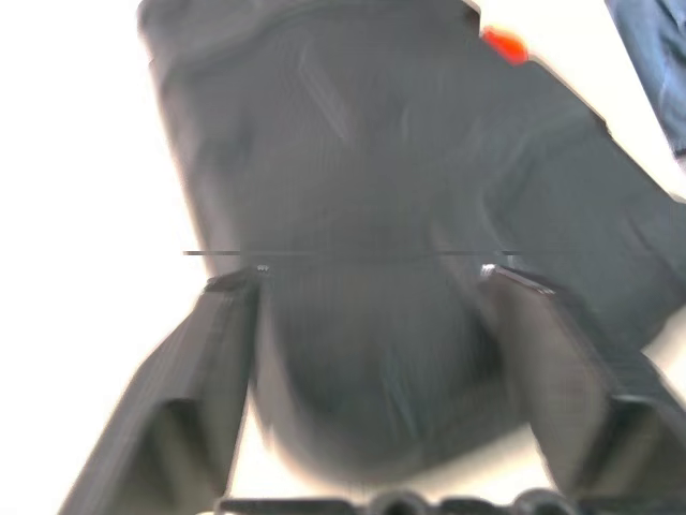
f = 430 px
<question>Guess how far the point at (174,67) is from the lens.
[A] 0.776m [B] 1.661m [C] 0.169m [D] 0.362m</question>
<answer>[C]</answer>
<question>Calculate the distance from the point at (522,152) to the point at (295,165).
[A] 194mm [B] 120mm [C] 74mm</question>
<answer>[C]</answer>
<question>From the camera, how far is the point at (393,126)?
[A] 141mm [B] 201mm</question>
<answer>[A]</answer>
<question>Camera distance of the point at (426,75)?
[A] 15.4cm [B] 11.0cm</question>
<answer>[A]</answer>
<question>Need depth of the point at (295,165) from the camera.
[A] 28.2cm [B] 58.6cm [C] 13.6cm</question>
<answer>[C]</answer>
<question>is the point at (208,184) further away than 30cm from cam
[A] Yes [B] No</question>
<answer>[B]</answer>
